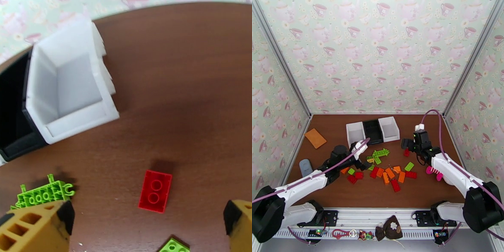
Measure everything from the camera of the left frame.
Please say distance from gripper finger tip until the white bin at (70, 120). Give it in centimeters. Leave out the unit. 18.4
